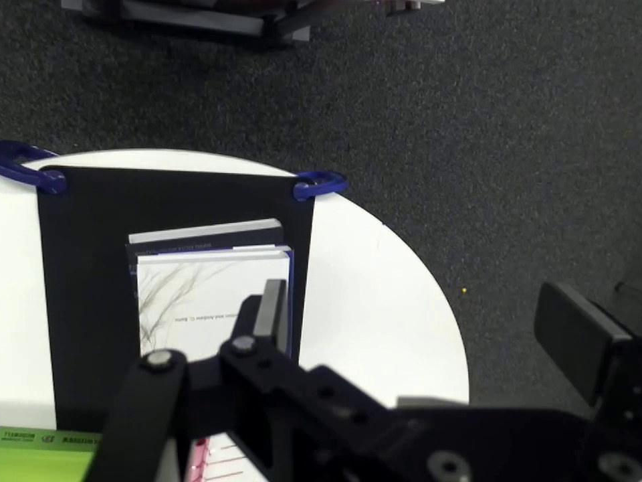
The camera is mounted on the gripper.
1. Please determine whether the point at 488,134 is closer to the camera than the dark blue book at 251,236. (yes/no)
No
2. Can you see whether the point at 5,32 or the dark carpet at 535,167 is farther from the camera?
dark carpet at 535,167
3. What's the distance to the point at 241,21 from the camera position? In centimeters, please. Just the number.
117.6
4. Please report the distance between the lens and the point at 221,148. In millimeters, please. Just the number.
1339
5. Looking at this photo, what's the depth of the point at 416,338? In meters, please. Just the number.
0.853
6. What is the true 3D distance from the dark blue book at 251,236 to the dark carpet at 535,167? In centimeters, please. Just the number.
143.4
